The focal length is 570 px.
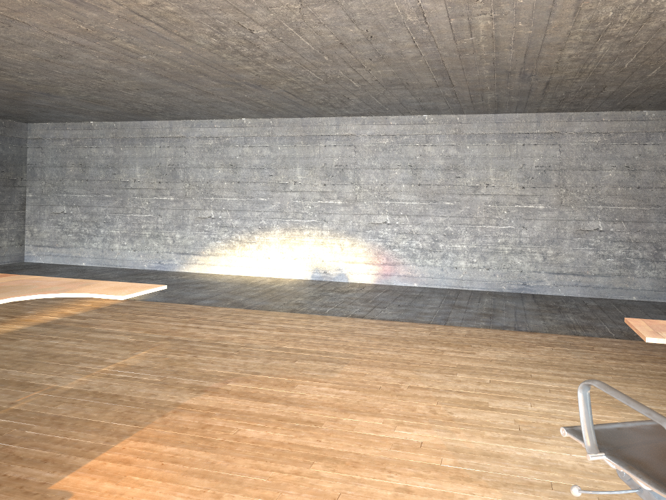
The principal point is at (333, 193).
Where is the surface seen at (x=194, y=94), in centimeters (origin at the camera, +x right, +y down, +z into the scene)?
(-178, -127, 736)

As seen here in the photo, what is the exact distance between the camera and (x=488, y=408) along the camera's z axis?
11.1ft

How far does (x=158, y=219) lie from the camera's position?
9970 mm

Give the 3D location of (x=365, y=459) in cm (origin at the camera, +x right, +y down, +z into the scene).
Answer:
(15, 124, 269)

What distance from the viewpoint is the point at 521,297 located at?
792cm

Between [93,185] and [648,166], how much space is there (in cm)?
899

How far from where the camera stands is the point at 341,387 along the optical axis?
3707 millimetres

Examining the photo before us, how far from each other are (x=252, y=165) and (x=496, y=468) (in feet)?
24.2

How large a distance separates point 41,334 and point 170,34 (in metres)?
2.77

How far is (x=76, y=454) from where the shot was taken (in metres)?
2.67

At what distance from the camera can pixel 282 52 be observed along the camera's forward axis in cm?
513

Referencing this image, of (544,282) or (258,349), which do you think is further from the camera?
(544,282)

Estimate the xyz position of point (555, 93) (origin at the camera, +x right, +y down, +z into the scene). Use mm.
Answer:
(2623, -1185, 6761)

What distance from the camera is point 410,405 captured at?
3402 millimetres

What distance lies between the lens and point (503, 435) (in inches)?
118

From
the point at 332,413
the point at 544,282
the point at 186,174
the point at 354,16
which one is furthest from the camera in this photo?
the point at 186,174

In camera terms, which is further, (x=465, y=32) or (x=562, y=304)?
(x=562, y=304)

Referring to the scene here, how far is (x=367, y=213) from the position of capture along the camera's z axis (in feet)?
29.3

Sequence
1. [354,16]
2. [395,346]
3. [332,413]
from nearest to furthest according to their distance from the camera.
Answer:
[332,413] < [354,16] < [395,346]

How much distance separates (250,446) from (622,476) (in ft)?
5.50

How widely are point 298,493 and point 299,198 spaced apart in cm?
699

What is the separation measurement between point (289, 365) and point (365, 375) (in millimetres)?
585

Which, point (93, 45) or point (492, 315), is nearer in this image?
point (93, 45)
